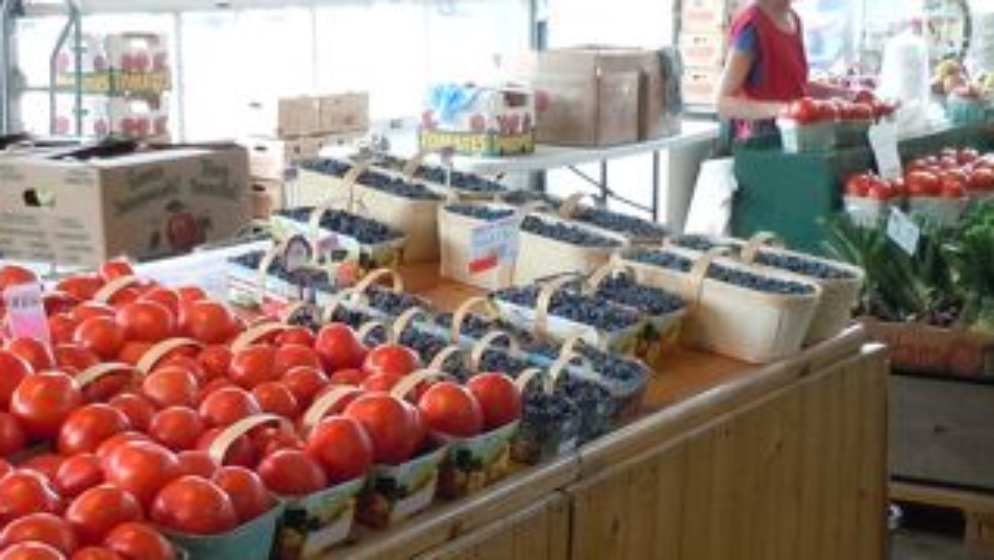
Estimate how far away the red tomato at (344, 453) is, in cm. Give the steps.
Edges: (304, 451), (376, 451)
True size ≈ 8.9 cm
Size in the image = 376 - 304 = 72 px
Focal length ≈ 1700 px
Depth = focal length * true size / size in the image = 1700 * 8.9 / 72 = 210.1 cm
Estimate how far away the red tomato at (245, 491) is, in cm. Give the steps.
Edges: (224, 465), (254, 519)
True size ≈ 7.1 cm
Size in the image = sqrt((254 - 224)^2 + (519 - 465)^2) = 62 px
Depth = focal length * true size / size in the image = 1700 * 7.1 / 62 = 194.7 cm
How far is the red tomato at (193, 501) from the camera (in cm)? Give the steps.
Edges: (148, 511), (236, 511)
True size ≈ 9.8 cm
Size in the image = 236 - 148 = 88 px
Depth = focal length * true size / size in the image = 1700 * 9.8 / 88 = 189.3 cm
